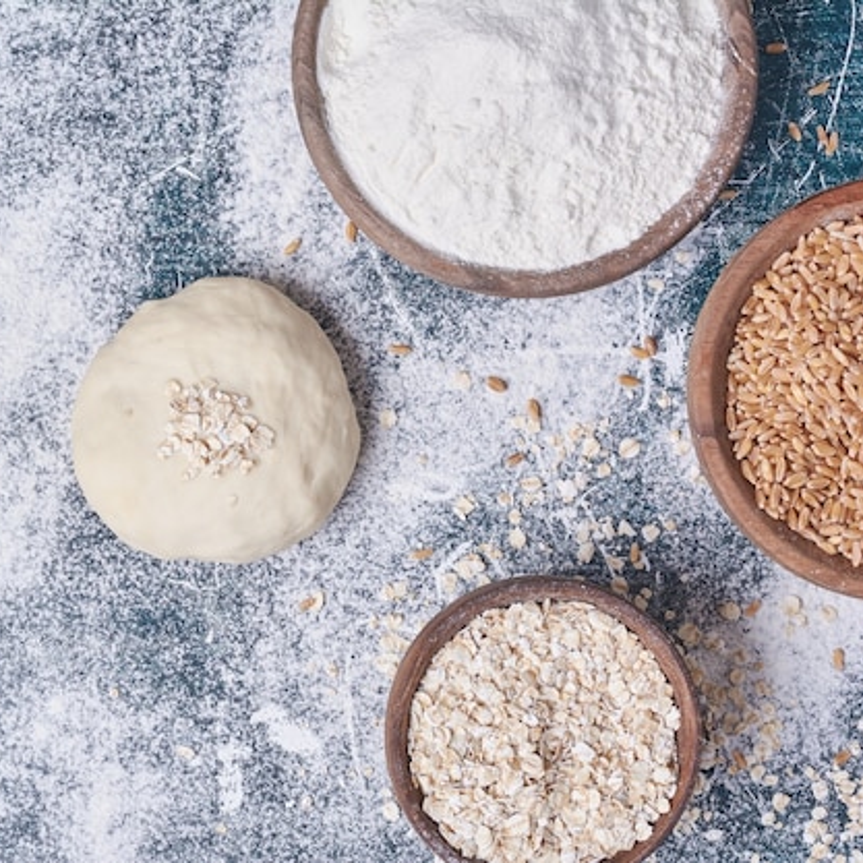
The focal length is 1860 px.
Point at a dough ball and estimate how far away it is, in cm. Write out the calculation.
Position in the image: (216, 425)
Edges: (104, 520), (323, 334)
Span in the image = √((323 - 104)² + (520 - 334)²) = 287 px
True span ≈ 9.2 cm
Depth = focal length · true span / span in the image = 1860 · 9.2 / 287 = 59.6 cm
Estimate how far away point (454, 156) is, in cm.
57.0
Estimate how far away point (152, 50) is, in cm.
63.1
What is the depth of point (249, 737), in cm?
63.8
